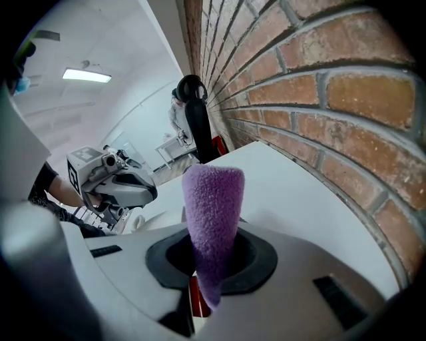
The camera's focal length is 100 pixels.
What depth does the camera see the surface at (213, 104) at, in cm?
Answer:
about 96.4 cm
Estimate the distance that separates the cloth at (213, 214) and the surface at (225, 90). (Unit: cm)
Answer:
about 56.7 cm
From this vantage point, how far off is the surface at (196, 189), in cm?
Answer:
about 6.2 cm
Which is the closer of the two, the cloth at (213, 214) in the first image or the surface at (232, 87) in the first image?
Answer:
the cloth at (213, 214) in the first image
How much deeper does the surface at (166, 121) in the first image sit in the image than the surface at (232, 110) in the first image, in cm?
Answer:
about 219.4 cm
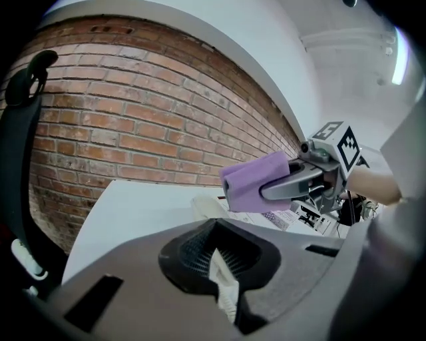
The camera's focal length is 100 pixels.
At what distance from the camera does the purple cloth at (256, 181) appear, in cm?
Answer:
about 15.1 cm
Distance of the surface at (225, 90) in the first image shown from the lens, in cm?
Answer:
about 42.8 cm
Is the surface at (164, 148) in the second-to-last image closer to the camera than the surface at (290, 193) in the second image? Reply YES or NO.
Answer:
NO
